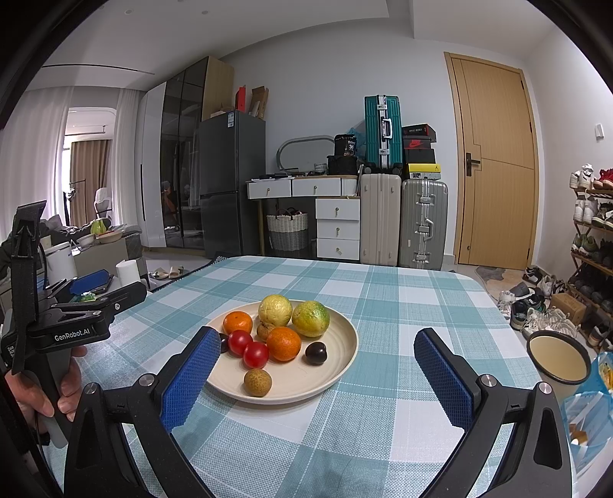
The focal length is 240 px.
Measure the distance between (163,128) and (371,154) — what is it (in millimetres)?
2688

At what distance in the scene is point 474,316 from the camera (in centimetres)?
33.9

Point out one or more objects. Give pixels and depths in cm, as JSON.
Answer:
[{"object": "teal-and-white checked cloth", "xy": [402, 307], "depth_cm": 39.1}, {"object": "yellow citrus", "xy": [275, 309], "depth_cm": 31.1}, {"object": "cream plate", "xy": [345, 347], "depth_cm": 28.0}]

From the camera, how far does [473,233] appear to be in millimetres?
2396

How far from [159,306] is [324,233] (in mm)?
1933

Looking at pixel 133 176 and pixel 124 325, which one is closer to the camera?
pixel 124 325

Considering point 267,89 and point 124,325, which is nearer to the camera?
point 124,325

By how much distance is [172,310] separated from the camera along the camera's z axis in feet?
1.230

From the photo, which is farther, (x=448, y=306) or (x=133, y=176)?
(x=133, y=176)

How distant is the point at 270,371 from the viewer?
0.806 ft

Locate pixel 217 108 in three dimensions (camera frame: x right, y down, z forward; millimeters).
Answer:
(-1222, -1907, 2207)

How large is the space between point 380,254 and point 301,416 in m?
2.070

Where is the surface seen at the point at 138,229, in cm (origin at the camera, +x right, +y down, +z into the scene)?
(-145.4, -29.2, 148.6)

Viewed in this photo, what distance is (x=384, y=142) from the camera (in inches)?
80.31

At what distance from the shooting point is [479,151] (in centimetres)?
212.1

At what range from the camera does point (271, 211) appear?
99.38 inches

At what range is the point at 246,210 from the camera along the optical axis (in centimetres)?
240.4

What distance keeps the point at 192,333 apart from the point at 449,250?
113.02 inches
